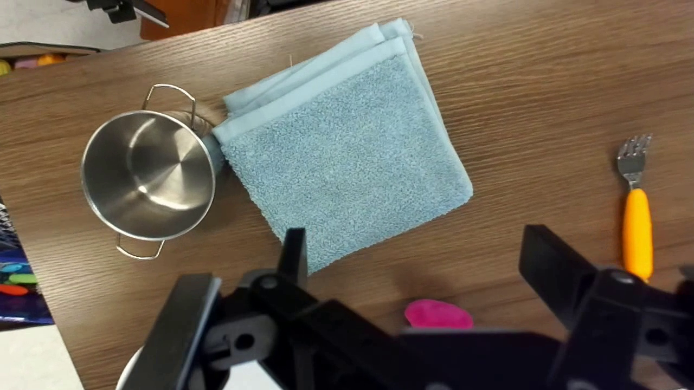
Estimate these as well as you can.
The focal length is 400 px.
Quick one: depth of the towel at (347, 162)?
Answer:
About 34.9 centimeters.
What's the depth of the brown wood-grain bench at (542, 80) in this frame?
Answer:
About 34.9 centimeters.
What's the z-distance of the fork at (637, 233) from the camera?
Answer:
About 37.3 centimeters.
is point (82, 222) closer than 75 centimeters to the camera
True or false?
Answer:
True.
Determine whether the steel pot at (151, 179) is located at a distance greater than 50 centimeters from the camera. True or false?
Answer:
False.
